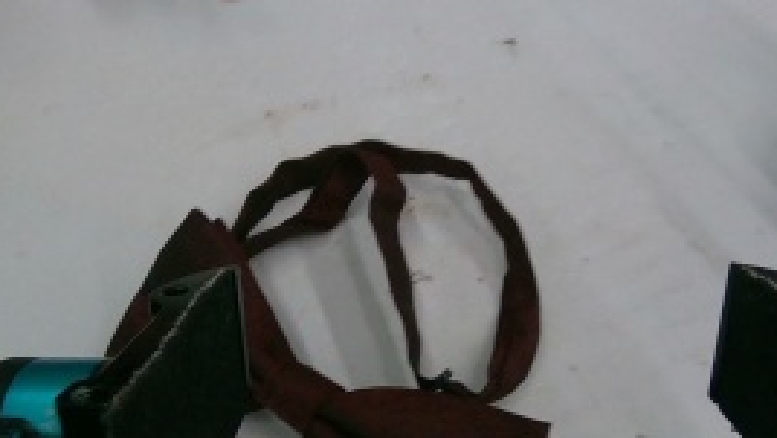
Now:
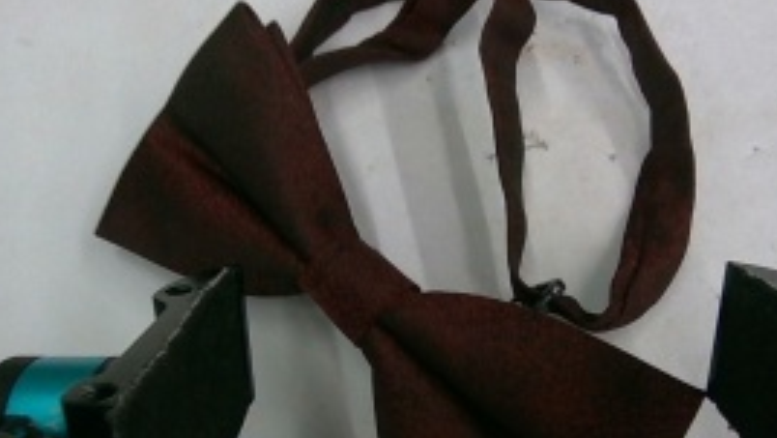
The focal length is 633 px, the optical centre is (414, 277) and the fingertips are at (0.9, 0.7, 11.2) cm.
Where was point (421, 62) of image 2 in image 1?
[331, 231]
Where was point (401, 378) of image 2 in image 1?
out of view
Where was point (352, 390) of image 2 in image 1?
out of view
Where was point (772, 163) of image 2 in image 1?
[597, 267]
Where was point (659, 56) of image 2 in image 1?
[498, 205]
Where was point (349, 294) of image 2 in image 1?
[293, 398]
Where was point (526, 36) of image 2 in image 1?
[401, 203]
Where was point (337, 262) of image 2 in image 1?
[282, 377]
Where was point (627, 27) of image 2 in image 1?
[477, 187]
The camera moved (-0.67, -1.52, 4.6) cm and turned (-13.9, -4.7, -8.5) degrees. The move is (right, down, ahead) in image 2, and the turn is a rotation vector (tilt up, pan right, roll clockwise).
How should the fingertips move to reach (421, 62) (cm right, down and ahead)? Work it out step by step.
Match in image 1: (331, 231)
Lens distortion: small
With the camera's turn undone = (331, 231) rotated by (13.9, 4.7, 8.5) degrees = (400, 63)
Parallax in x = 400 - 421 = -21 px
Pixels from centre = 400 - 414 = -14 px
Depth = (focal length · move right - pixels from centre · move ahead) / parallax = (633 · (-0.67) - (-14) · 4.6) / (-21) = (-424.11 - (-64.4)) / (-21) = -359.71 / (-21) = 17.1 cm
Right of the camera = (x - centre x) · depth / focal length = (421 - 414) · 17.1 / 633 = 0.2 cm
Down from the camera = (y - centre y) · depth / focal length = (62 - 277) · 17.1 / 633 = -5.8 cm
From the fingertips = (right, down, depth) - fingertips = (0.2, -5.8, 17.1) - (0.9, 0.7, 11.2) = (-0.7, -6.5, 5.9) cm
Between the fingers? no
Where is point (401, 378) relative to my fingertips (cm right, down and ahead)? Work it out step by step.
Match in image 1: out of view, so can't triangulate
Estimated depth ≈ 9.1 cm
Right of the camera = (x - centre x) · depth / focal length = (401 - 414) · 9.1 / 633 = -0.2 cm
Down from the camera = (y - centre y) · depth / focal length = (378 - 277) · 9.1 / 633 = 1.5 cm
From the fingertips = (right, down, depth) - fingertips = (-0.2, 1.5, 9.1) - (0.9, 0.7, 11.2) = (-1.1, 0.8, -2.1) cm
Between the fingers? yes
